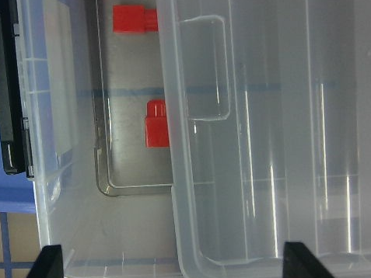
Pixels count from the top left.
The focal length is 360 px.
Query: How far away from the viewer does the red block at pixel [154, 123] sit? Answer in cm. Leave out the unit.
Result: 43.5
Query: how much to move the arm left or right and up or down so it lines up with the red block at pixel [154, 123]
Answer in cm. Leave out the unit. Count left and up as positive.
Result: (0.1, 2.5)
